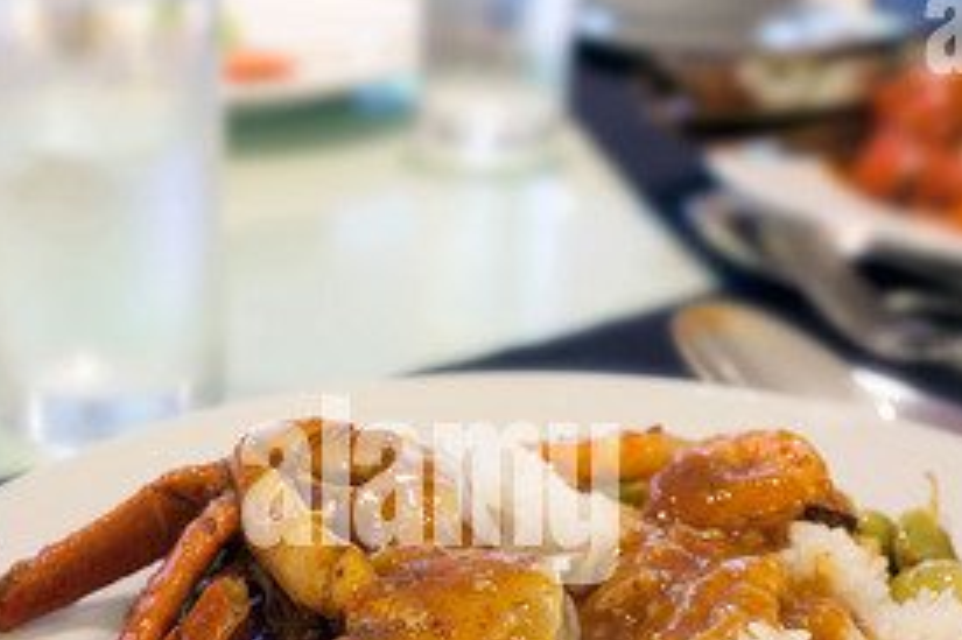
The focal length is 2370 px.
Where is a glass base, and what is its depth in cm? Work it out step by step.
Pixel: (96, 417)
Edge pixels: (8, 424), (211, 400)
Apparent span = sqrt((211 - 8)^2 + (424 - 400)^2) = 204 px
Actual span ≈ 5.4 cm
Depth = focal length * actual span / apparent span = 2370 * 5.4 / 204 = 62.7 cm
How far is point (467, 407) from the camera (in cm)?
52.8
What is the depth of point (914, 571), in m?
0.478
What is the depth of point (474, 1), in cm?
82.6
